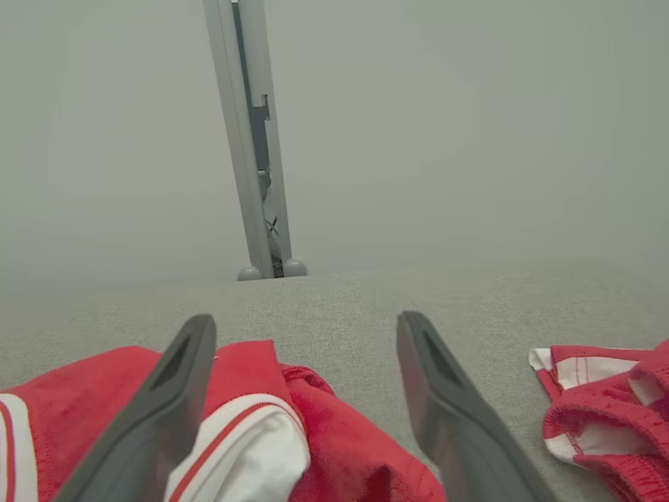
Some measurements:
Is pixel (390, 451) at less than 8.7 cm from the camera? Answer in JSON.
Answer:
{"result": false}
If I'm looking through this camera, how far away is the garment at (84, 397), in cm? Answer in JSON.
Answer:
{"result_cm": 20.4}
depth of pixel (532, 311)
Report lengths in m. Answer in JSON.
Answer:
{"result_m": 0.375}
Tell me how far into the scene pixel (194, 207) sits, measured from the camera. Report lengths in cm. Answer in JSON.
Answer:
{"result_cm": 71.3}
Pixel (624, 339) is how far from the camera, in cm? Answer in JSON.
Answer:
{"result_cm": 33.8}
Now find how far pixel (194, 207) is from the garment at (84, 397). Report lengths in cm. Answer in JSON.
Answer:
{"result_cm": 53.8}
